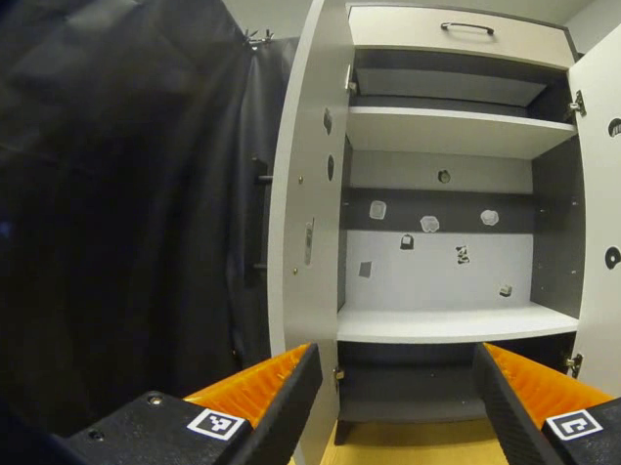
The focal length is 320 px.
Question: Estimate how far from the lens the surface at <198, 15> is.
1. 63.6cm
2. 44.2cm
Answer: 1.

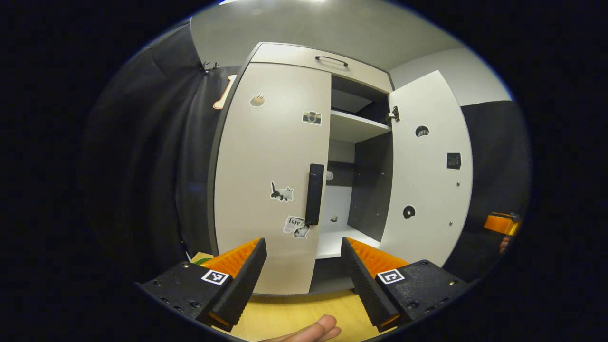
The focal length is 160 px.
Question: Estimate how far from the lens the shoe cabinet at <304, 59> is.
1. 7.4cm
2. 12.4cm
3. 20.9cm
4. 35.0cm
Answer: 4.

